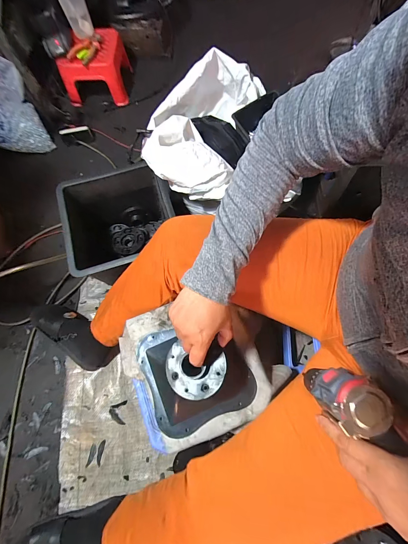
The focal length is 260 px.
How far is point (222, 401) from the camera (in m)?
0.383
